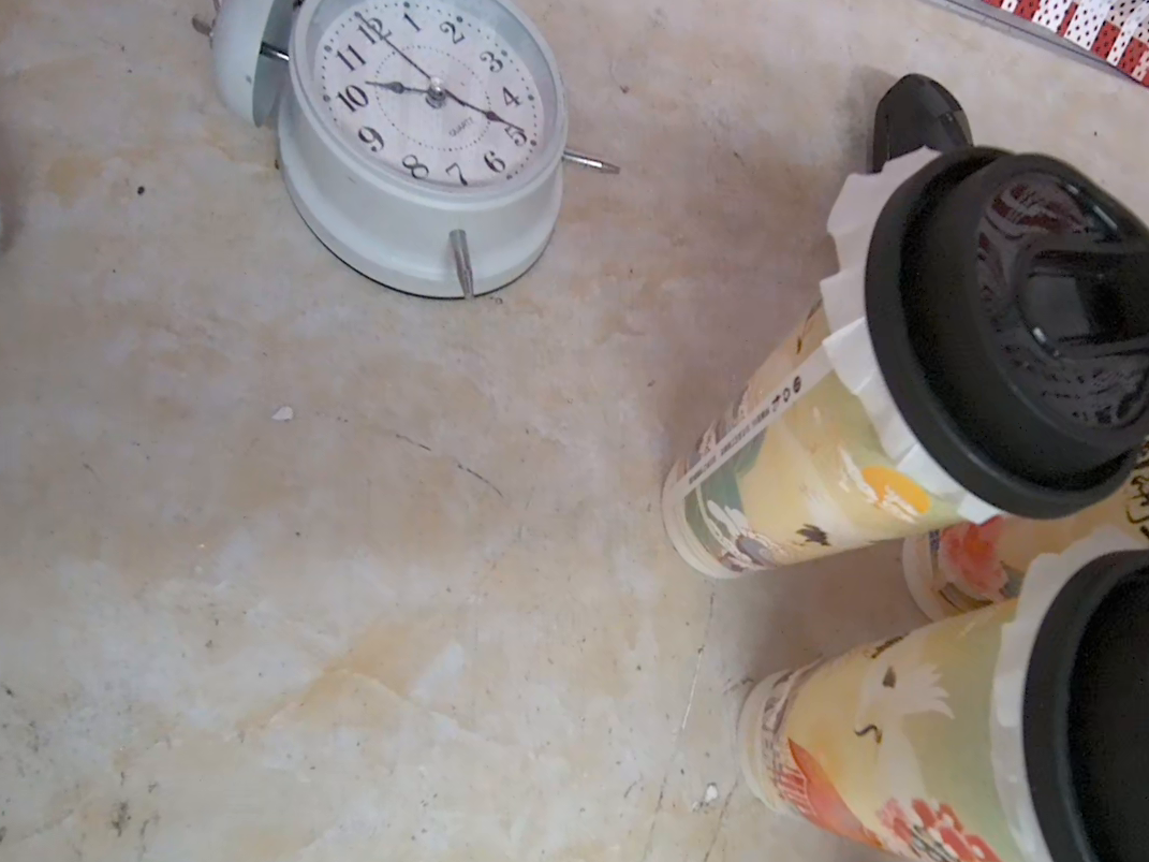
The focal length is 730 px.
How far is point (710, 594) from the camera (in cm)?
32.5
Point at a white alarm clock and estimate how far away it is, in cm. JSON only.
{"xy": [396, 71], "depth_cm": 28.0}
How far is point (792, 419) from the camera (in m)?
0.214
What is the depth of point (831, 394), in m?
0.195
